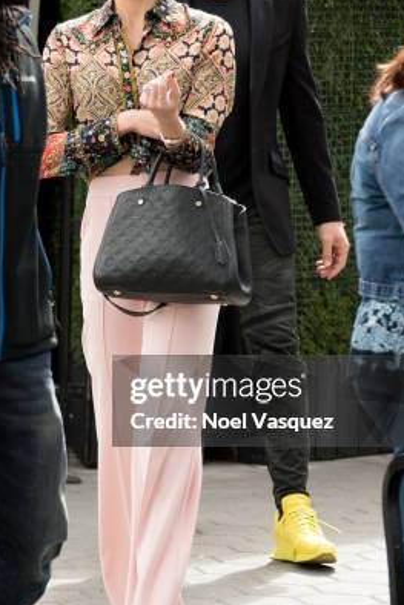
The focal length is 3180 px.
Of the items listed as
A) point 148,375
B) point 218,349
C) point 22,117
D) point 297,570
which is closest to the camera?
point 22,117

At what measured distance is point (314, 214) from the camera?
1197 centimetres

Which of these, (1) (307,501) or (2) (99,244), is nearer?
(2) (99,244)

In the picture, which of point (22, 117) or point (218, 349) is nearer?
point (22, 117)

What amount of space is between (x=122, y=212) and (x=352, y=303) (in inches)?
277

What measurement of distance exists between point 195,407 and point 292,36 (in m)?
3.45

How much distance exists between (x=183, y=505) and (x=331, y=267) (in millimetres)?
2599

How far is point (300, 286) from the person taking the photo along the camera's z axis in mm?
15324

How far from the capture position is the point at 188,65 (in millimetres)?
9162

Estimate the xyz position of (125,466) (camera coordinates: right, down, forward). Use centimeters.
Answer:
(-22, 47, 916)

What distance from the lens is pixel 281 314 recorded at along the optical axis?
11949mm

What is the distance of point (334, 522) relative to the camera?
13028 millimetres

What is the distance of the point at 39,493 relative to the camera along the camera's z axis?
706 cm

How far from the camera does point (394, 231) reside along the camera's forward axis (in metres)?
7.08

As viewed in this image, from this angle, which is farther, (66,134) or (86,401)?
(86,401)

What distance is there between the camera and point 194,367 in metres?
8.85

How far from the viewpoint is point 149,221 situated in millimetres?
8566

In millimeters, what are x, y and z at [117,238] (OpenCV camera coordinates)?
(-229, -173, 8630)

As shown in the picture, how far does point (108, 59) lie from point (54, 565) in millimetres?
2882

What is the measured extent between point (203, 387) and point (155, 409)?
27 cm

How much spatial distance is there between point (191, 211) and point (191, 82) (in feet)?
2.36

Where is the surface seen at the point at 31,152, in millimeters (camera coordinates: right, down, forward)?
(-376, -331, 7018)

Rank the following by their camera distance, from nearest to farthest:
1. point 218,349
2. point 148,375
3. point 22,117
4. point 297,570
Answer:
point 22,117
point 148,375
point 297,570
point 218,349
